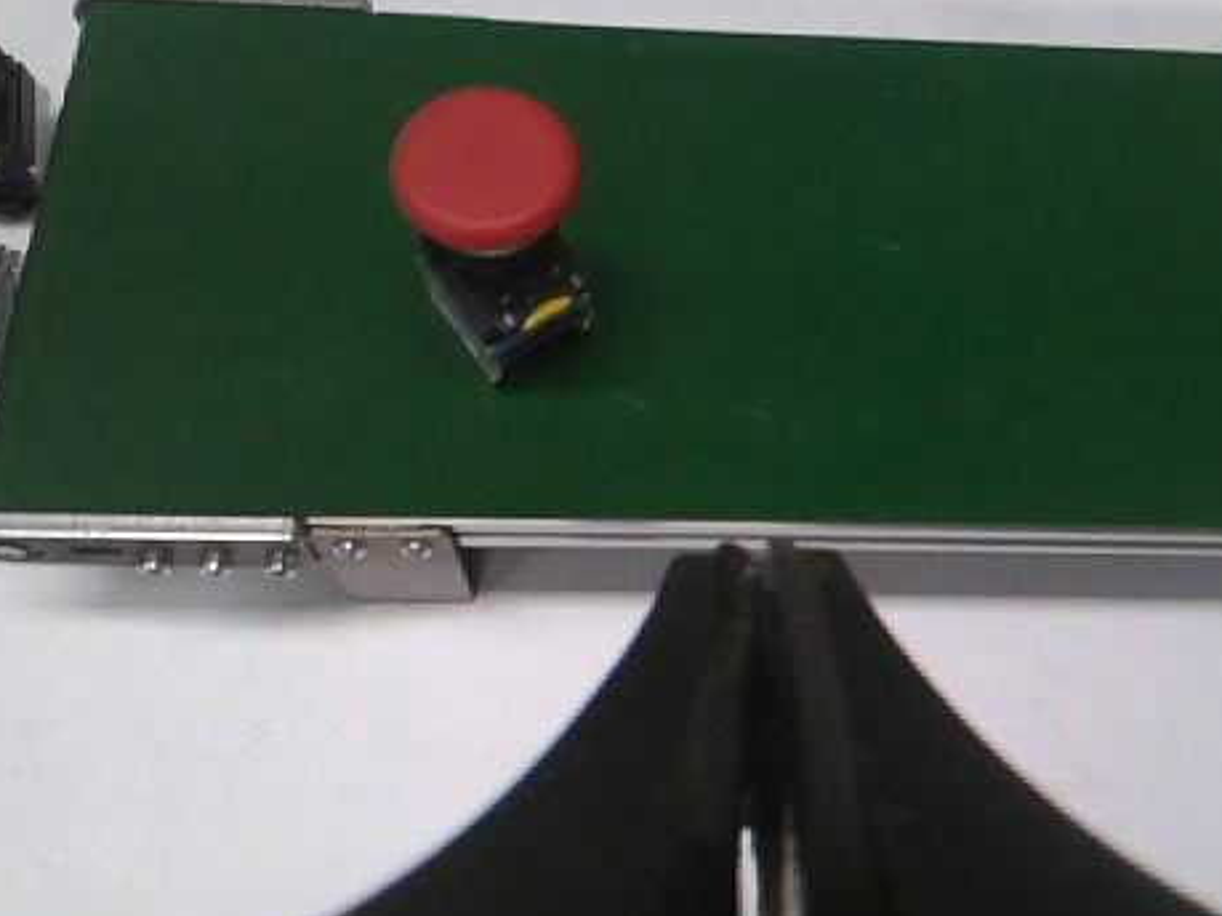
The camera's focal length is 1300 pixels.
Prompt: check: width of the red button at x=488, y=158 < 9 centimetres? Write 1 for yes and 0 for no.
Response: 1

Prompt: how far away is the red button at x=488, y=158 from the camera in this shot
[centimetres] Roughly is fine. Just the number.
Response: 27

